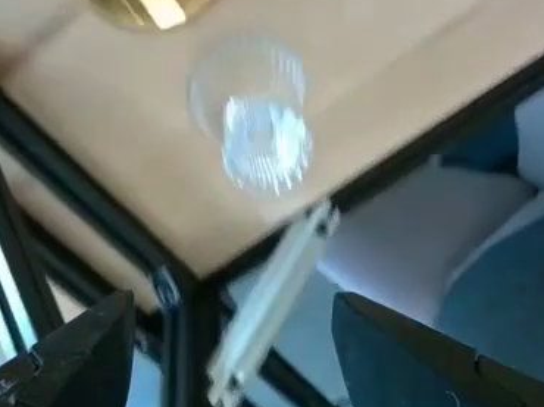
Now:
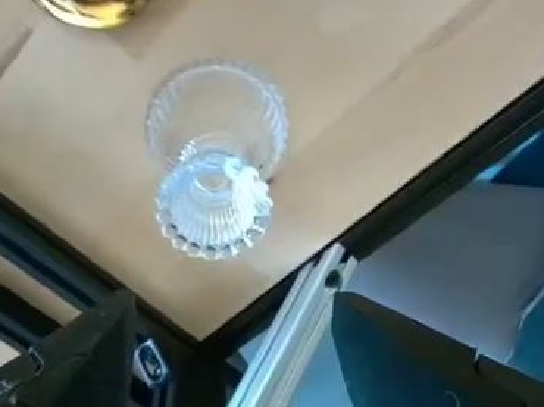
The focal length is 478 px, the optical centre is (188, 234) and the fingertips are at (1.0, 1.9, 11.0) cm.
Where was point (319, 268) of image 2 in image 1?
[310, 220]
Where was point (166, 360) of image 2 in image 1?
[178, 287]
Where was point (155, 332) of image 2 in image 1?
[170, 264]
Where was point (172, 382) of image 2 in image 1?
[183, 307]
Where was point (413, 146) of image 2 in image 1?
[398, 123]
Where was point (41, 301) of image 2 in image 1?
[70, 235]
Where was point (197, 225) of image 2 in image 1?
[253, 165]
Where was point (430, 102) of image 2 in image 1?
[416, 88]
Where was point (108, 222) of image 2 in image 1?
[138, 168]
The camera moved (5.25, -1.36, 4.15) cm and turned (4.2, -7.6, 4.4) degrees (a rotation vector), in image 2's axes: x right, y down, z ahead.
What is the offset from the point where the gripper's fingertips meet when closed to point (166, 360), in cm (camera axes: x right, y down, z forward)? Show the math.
Match in image 1: (178, 287)
Lens distortion: small
With the camera's turn undone = (178, 287) rotated by (-4.2, 7.6, -4.4) degrees = (247, 321)
Parallax in x = 247 - 166 = 81 px
Pixels from centre = 247 - 188 = 59 px
Depth = (focal length * move right - pixels from centre * move ahead) / parallax = (478 * 5.25 - 59 * 4.15) / 81 = (2509.5 - 244.85) / 81 = 2264.65 / 81 = 28.0 cm
Right of the camera = (x - centre x) * depth / focal length = (166 - 188) * 28.0 / 478 = -1.3 cm
Down from the camera = (y - centre y) * depth / focal length = (360 - 234) * 28.0 / 478 = 7.4 cm
Offset = (right, down, depth) - fingertips = (-1.3, 7.4, 28.0) - (1.0, 1.9, 11.0) = (-2.3, 5.5, 17.0) cm
Between the fingers? no
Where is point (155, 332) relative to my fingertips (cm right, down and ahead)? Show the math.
Match in image 1: (170, 264)
Lens distortion: small
With the camera's turn undone = (170, 264) rotated by (-4.2, 7.6, -4.4) degrees = (237, 298)
Parallax in x = 237 - 155 = 82 px
Pixels from centre = 237 - 188 = 49 px
Depth = (focal length * move right - pixels from centre * move ahead) / parallax = (478 * 5.25 - 49 * 4.15) / 82 = (2509.5 - 203.35) / 82 = 2306.15 / 82 = 28.1 cm
Right of the camera = (x - centre x) * depth / focal length = (155 - 188) * 28.1 / 478 = -1.9 cm
Down from the camera = (y - centre y) * depth / focal length = (332 - 234) * 28.1 / 478 = 5.8 cm
Offset = (right, down, depth) - fingertips = (-1.9, 5.8, 28.1) - (1.0, 1.9, 11.0) = (-2.9, 3.9, 17.1) cm
Between the fingers? no
